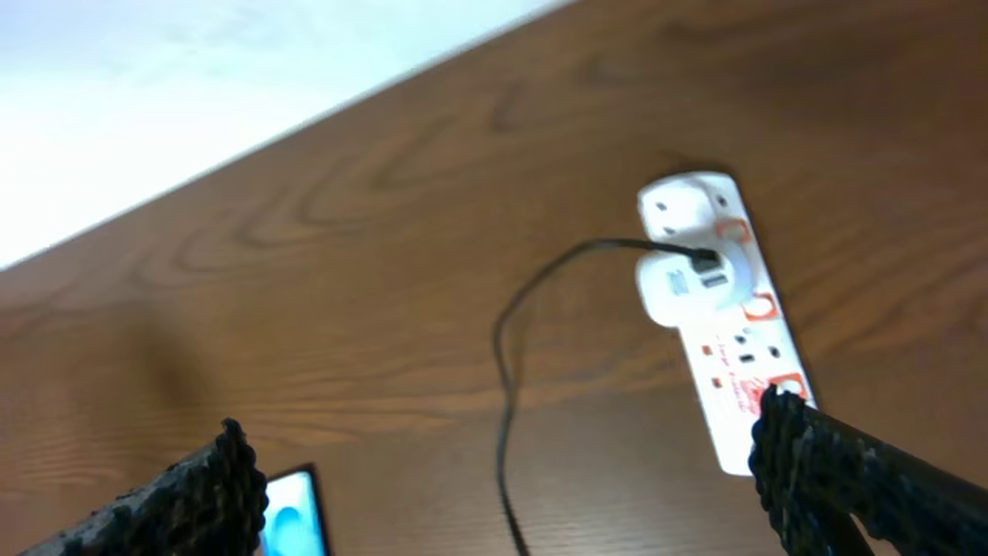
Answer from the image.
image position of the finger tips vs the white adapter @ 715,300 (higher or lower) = lower
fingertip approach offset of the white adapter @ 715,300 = 0.21 m
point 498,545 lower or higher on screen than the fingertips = lower
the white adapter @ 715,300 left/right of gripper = right
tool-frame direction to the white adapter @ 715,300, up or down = down
